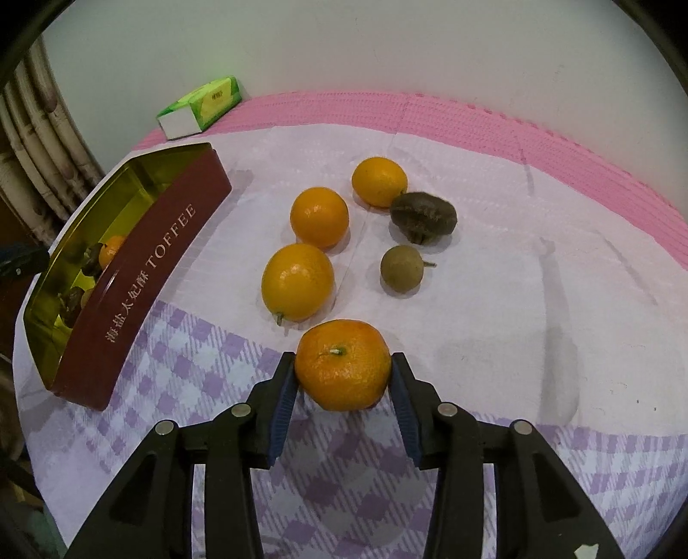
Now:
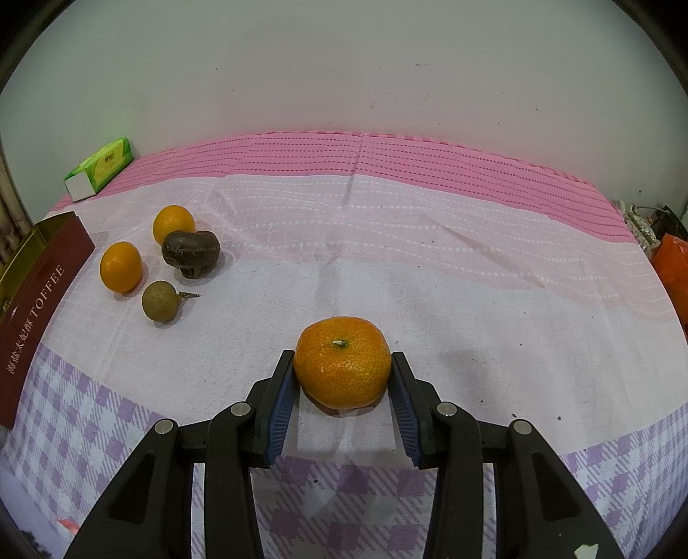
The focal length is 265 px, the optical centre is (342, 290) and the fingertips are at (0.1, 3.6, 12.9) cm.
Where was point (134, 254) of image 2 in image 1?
[340, 204]
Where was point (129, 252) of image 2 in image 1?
[335, 201]
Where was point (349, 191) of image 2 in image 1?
[532, 181]
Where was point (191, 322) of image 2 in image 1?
[436, 294]
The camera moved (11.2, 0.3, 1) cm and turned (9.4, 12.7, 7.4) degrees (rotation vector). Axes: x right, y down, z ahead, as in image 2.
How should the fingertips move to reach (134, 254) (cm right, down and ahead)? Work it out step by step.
Match in image 1: (340, 204)
Lens distortion: too large to triangulate
Estimated depth ≈ 14.8 cm
Right of the camera ≈ -15.1 cm
Down from the camera ≈ -2.7 cm
From the fingertips = (right, down, depth) − fingertips = (-15.1, -2.7, 14.8) − (0.1, 3.6, 12.9) = (-15.2, -6.3, 1.9) cm
Between the fingers? no
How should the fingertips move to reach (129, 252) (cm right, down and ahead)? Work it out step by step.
Match in image 1: (335, 201)
Lens distortion: too large to triangulate
Estimated depth ≈ 14.4 cm
Right of the camera ≈ -15.4 cm
Down from the camera ≈ -2.8 cm
From the fingertips = (right, down, depth) − fingertips = (-15.4, -2.8, 14.4) − (0.1, 3.6, 12.9) = (-15.5, -6.4, 1.5) cm
Between the fingers? no
